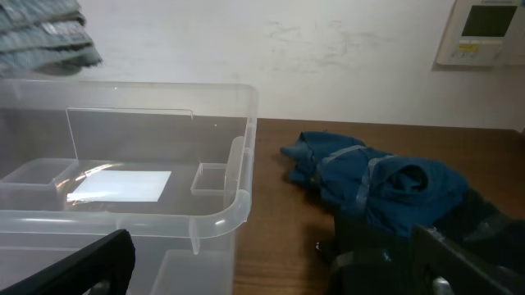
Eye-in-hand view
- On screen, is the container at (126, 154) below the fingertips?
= no
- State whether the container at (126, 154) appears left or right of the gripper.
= left
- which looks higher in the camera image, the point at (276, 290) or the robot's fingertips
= the robot's fingertips
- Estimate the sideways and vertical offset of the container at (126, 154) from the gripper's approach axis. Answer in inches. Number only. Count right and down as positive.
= (-8.7, 4.8)
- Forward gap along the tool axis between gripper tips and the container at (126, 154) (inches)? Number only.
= 12.5
